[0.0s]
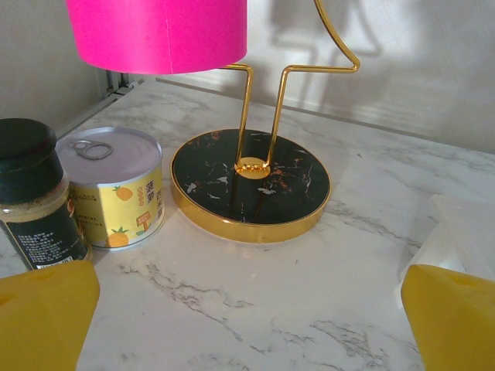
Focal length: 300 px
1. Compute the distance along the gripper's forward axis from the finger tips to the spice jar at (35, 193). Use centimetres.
5.7 cm
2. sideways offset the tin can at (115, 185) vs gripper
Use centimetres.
left by 8.6 cm
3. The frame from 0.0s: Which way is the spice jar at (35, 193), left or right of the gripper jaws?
left
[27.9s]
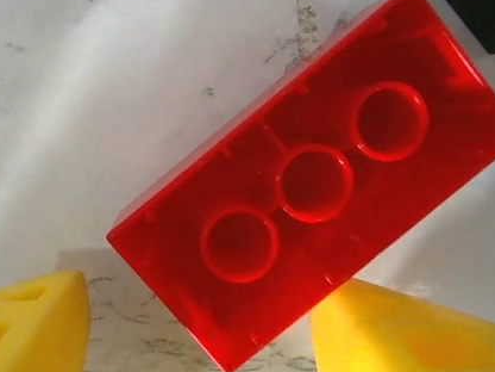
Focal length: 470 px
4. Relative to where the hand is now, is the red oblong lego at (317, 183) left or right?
right
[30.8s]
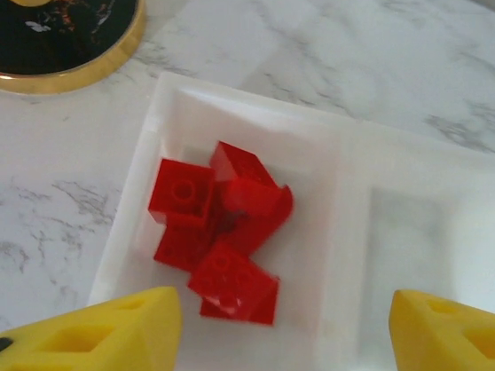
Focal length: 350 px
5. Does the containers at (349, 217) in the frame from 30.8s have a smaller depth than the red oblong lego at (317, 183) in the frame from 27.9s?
no
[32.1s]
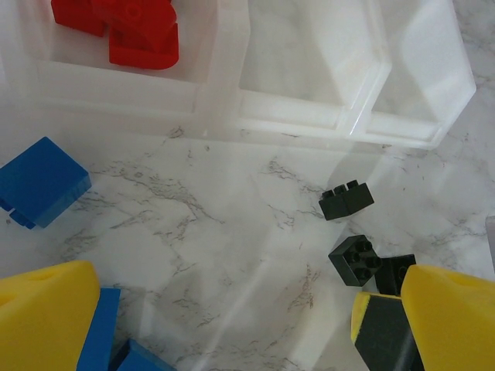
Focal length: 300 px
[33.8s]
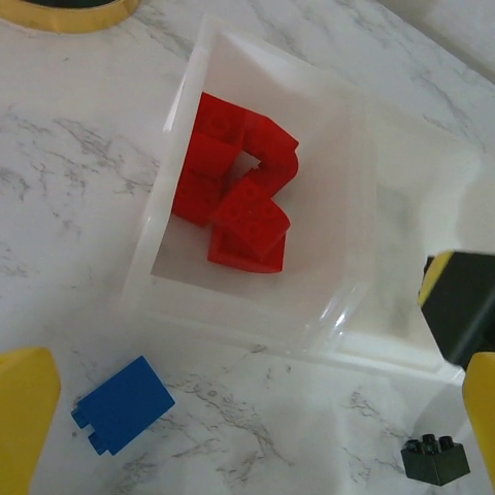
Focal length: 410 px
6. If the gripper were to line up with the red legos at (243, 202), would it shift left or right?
left
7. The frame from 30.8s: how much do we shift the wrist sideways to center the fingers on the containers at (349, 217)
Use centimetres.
right by 3.5 cm
